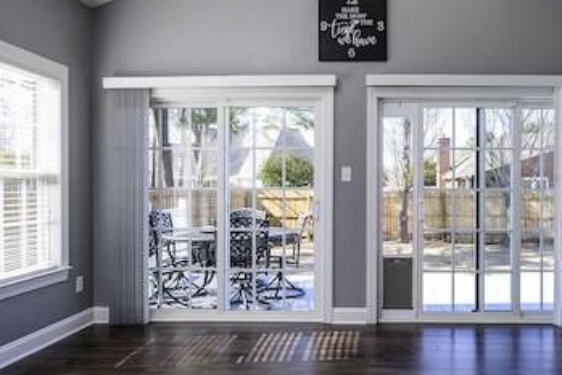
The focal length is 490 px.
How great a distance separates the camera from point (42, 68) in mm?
4064

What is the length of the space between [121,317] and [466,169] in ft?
10.9

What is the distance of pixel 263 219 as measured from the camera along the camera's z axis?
4.48 m

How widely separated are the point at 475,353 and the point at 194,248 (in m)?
2.59

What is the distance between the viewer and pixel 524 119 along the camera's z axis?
159 inches

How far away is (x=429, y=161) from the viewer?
13.8 ft

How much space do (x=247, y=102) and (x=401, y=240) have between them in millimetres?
1846

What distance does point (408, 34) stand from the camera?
4.15 m

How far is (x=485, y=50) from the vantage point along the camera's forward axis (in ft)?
13.2

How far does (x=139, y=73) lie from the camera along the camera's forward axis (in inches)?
181

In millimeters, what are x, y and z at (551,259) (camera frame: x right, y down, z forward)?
(2388, 642, 3994)

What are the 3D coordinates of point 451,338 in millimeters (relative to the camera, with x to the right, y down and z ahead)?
(1362, 1207, 3716)

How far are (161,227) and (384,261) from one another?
203 cm

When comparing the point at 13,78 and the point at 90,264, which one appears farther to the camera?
the point at 90,264

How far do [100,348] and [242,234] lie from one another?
55.1 inches

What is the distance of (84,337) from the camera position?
4.26 metres

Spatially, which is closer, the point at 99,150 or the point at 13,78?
the point at 13,78

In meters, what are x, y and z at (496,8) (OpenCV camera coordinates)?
(1.87, -1.55, 4.00)

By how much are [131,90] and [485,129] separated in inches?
123

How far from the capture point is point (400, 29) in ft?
13.6
